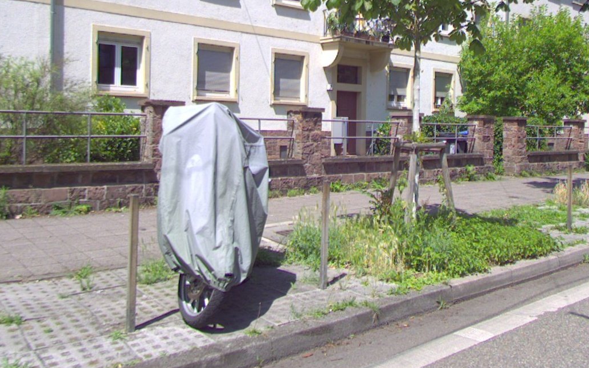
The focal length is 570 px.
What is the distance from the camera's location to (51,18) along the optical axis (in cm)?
1307

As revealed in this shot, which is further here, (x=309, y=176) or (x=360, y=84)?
(x=360, y=84)

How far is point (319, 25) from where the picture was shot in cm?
1825

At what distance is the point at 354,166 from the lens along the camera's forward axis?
11376 millimetres

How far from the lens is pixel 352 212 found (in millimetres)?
8577

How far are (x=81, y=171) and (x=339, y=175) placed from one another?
4893mm

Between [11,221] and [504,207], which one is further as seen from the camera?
[504,207]

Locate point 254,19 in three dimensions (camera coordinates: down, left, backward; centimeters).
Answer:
(-476, 120, -1667)

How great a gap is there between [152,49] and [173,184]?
38.1 ft

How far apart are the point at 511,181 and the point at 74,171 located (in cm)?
1004

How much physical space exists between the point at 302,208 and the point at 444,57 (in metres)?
15.7

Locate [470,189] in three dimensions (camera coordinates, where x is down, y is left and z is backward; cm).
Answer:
(10, -367, -1180)

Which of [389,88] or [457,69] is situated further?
[457,69]

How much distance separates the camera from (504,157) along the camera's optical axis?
1571 cm

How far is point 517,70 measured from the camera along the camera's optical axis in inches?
835

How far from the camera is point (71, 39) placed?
44.3 ft

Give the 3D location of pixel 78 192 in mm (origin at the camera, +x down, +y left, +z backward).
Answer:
(99, 3012, -8013)

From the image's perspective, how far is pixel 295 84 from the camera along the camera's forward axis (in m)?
18.1

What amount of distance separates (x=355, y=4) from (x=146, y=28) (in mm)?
10303

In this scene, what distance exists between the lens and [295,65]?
709 inches

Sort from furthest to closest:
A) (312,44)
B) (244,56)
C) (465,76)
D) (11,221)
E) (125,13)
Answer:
(465,76)
(312,44)
(244,56)
(125,13)
(11,221)

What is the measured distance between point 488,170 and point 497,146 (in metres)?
1.95

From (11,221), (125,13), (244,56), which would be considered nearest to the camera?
(11,221)
